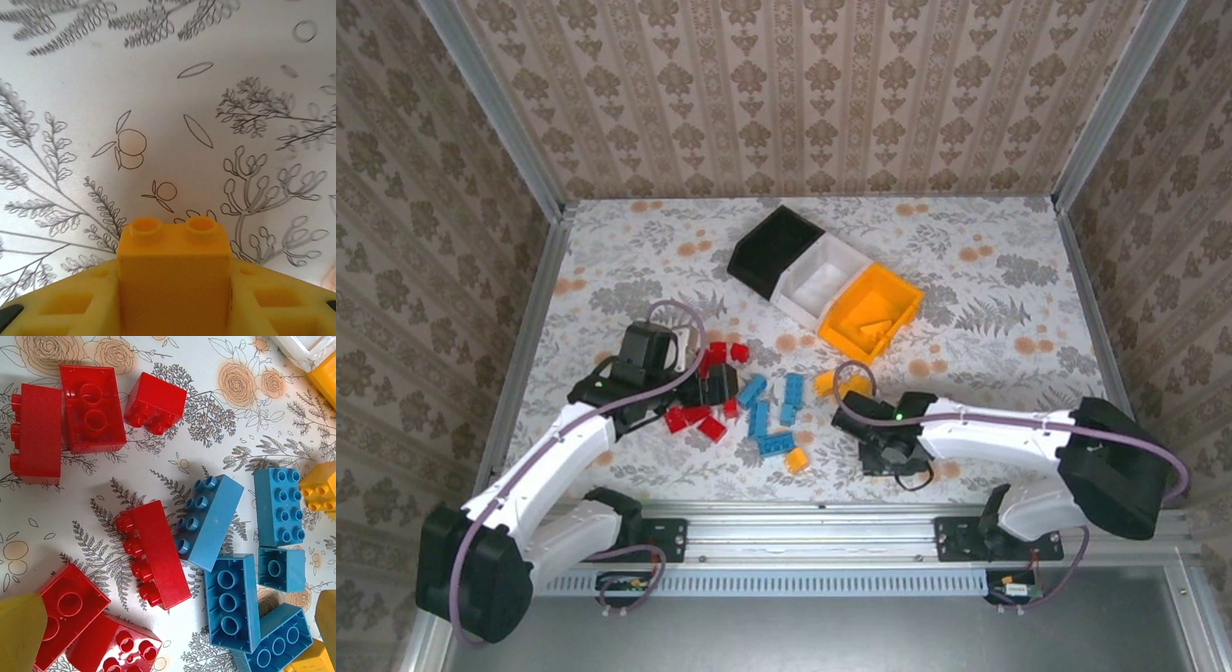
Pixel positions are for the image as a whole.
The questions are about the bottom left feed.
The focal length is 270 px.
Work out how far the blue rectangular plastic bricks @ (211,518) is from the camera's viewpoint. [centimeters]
Roughly 17.7 cm.
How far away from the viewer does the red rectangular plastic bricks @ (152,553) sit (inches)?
Roughly 6.3 in.
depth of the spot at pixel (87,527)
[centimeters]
Roughly 17.7 cm.
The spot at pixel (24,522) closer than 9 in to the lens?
Yes.
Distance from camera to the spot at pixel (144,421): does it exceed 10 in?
No.
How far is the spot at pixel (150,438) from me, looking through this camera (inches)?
Roughly 7.8 in.
